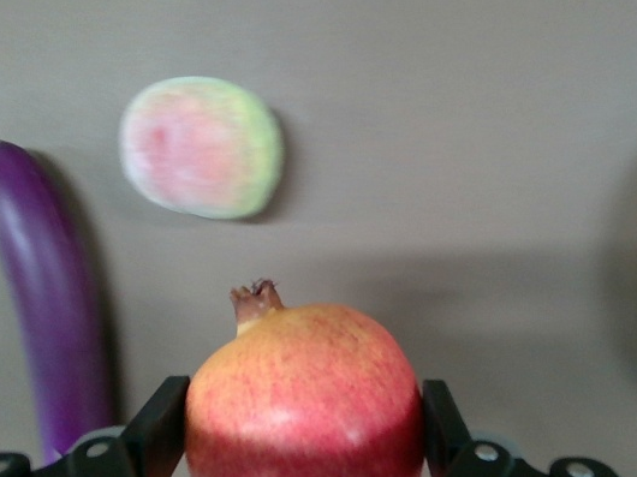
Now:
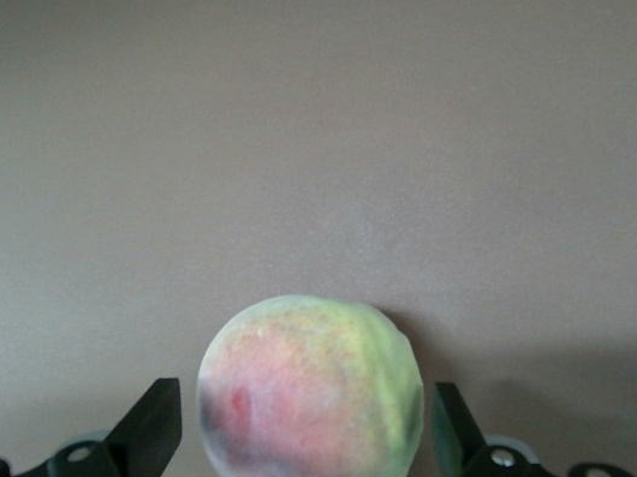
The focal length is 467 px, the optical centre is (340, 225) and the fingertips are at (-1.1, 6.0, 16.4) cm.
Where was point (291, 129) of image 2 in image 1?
out of view
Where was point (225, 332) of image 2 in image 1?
[147, 92]
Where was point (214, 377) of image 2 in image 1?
[142, 119]
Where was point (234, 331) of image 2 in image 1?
[156, 91]
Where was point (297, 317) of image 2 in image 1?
[202, 86]
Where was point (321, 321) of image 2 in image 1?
[219, 90]
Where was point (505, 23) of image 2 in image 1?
out of view
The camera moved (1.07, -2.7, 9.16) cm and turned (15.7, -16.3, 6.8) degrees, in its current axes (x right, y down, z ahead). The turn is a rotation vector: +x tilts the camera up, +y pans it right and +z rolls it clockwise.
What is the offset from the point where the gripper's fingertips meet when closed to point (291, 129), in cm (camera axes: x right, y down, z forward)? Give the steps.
Match in image 1: out of view, so can't triangulate
Depth ≈ 22.5 cm
Right of the camera = (x - centre x) × depth / focal length = (291 - 340) × 22.5 / 467 = -2.4 cm
Down from the camera = (y - centre y) × depth / focal length = (129 - 225) × 22.5 / 467 = -4.6 cm
From the fingertips = (right, down, depth) - fingertips = (-2.4, -4.6, 22.5) - (-1.1, 6.0, 16.4) = (-1.3, -10.6, 6.1) cm
Between the fingers? no
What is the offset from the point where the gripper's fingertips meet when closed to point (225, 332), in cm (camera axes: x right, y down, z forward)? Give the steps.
Match in image 1: (147, 92)
Lens distortion: small
Corrected for the turn = (147, 92) rotated by (-15.7, 16.3, -6.8) degrees = (288, 242)
Shift in y = 242 - 332 = -90 px
Pixels from centre = 242 - 225 = 17 px
Depth = (focal length × move down - pixels from centre × move ahead) / shift = (467 × (-2.7) - 17 × 9.16) / (-90) = (-1260.9 - 155.72) / (-90) = -1416.62 / (-90) = 15.7 cm
Right of the camera = (x - centre x) × depth / focal length = (225 - 340) × 15.7 / 467 = -3.9 cm
Down from the camera = (y - centre y) × depth / focal length = (332 - 225) × 15.7 / 467 = 3.6 cm
From the fingertips = (right, down, depth) - fingertips = (-3.9, 3.6, 15.7) - (-1.1, 6.0, 16.4) = (-2.8, -2.4, -0.7) cm
Between the fingers? no
